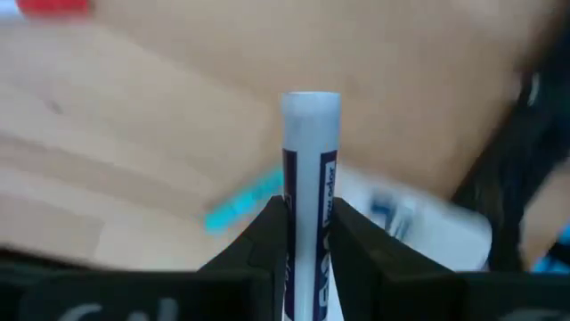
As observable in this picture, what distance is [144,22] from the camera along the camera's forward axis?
0.649ft

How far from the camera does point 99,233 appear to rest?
243mm

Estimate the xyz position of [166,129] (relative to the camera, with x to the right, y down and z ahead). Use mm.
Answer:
(-91, -23, 225)

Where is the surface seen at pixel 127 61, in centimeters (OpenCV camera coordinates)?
(-11.1, -7.0, 20.4)

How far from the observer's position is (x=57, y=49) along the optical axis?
7.61 inches

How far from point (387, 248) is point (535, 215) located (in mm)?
381

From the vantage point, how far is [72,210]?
0.762 ft

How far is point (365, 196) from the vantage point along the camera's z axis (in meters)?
0.279

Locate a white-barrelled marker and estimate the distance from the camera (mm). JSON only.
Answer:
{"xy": [310, 152], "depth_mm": 81}

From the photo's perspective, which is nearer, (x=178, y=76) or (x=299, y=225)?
(x=299, y=225)

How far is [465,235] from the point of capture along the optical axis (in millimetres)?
213

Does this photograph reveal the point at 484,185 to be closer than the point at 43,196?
No

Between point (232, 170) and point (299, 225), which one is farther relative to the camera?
point (232, 170)

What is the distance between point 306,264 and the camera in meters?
0.089

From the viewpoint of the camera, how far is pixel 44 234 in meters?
0.234

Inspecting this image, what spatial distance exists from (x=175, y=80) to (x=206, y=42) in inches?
1.43

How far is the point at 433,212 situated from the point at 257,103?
0.158 metres
